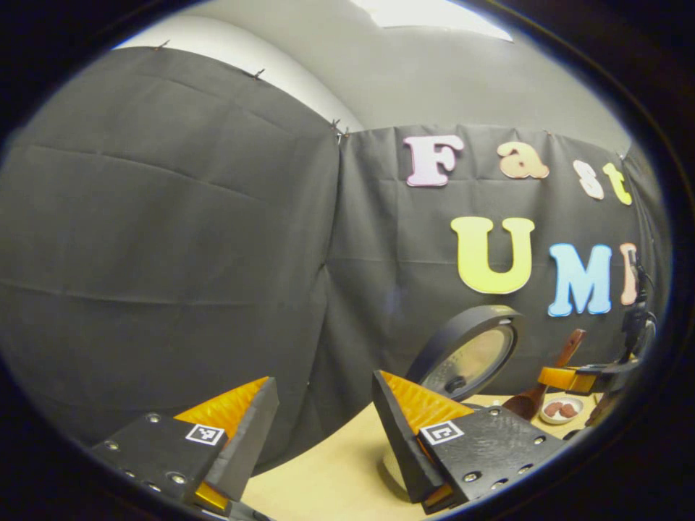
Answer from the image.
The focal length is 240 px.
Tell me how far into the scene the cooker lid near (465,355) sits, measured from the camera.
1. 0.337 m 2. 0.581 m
1.
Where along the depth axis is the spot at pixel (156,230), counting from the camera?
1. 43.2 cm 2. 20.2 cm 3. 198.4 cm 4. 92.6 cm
1.
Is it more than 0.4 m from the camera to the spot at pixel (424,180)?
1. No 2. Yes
2.
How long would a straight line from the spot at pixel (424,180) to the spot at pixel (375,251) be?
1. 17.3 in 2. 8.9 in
1.
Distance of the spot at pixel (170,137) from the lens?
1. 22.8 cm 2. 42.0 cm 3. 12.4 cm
2.
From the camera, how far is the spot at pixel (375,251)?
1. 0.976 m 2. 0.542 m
1.
